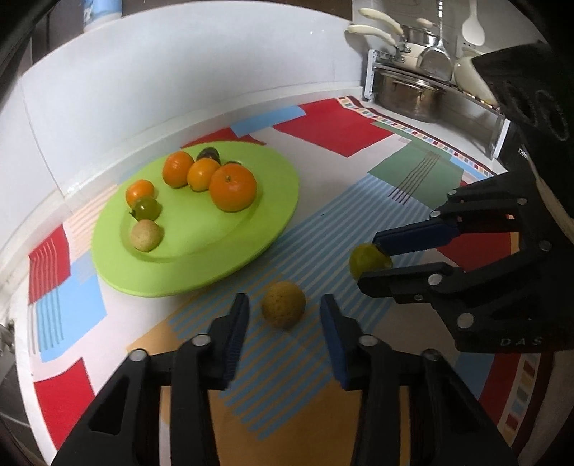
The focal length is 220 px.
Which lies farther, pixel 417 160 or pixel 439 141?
pixel 439 141

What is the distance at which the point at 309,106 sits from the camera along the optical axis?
15.11 inches

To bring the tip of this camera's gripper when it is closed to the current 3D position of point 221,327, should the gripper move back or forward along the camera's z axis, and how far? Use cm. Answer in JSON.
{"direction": "back", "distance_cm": 4.5}

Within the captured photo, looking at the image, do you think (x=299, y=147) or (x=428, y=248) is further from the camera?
(x=299, y=147)

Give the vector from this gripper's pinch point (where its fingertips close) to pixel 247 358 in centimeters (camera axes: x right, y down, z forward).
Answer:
(-2.2, 3.4, -1.4)

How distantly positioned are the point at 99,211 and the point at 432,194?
41.0cm

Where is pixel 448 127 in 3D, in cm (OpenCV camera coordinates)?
(47.2, -33.3, 43.8)

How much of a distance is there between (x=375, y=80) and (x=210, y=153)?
1.722 feet

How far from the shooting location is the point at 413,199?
20.9 centimetres

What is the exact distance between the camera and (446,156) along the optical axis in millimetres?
293

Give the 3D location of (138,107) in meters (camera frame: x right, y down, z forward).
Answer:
(-0.195, -0.182, 0.203)

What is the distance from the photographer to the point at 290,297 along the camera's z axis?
0.12 metres

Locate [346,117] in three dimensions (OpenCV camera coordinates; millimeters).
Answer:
(123, -251, 375)

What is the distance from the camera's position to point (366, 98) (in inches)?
19.69

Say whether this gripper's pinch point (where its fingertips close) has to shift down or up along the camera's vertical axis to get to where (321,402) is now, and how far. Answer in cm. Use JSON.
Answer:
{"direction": "down", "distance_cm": 5.4}

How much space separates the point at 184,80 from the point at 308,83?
27.2 centimetres

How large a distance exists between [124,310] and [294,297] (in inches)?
5.21

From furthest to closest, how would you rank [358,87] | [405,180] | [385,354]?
[358,87]
[405,180]
[385,354]

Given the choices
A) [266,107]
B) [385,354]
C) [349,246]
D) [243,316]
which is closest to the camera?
[385,354]

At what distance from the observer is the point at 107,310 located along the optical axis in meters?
0.13

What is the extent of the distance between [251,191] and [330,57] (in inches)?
17.44

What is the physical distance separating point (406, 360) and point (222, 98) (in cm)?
38.2

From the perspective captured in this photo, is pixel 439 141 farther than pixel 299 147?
Yes

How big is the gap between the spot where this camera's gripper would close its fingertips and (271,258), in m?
0.04

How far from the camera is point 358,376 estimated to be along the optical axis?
6.3cm

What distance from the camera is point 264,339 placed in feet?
0.41

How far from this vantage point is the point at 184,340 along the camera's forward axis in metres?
0.12
